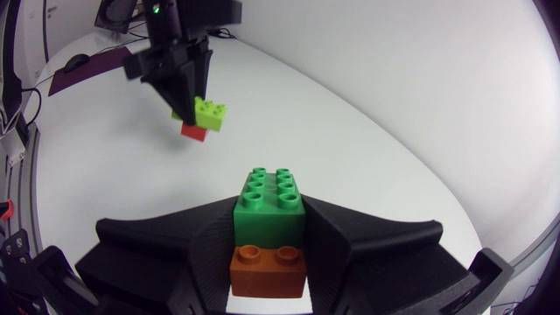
**Question:** At what distance from the camera does the orange-brown brick located at (268, 269) appear in cm? Tell me briefly.
**Answer:** Around 7.2 cm.

**Question:** Quick one: depth of the small red brick located at (194, 131) in cm? Tell me briefly.
**Answer:** About 22.8 cm from the camera.

**Question:** Looking at this photo, what's the depth of the spot at pixel (287, 257) in cm? Answer in a sentence.
**Answer:** I'd say 7.4 cm.

**Question:** From where this photo was taken, how far away is the dark green brick located at (269, 200) in cm? Tell me briefly.
**Answer:** Approximately 9.9 cm.

**Question:** Which is nearer to us in this shot, the spot at pixel (290, 77) or the spot at pixel (386, 206)? Answer in a sentence.
**Answer:** I'd say the spot at pixel (386, 206).

